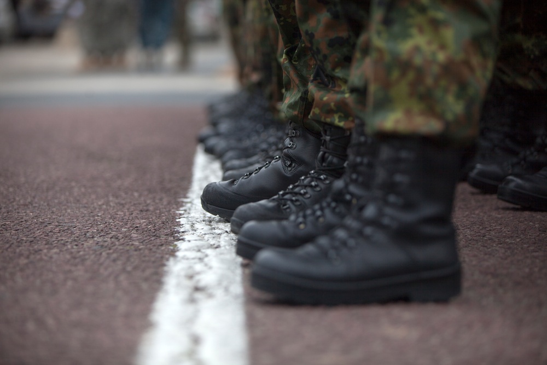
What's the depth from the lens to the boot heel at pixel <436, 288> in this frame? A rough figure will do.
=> 1.4m
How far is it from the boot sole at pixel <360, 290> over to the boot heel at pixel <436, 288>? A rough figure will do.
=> 0.1m
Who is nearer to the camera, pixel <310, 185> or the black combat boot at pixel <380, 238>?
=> the black combat boot at pixel <380, 238>
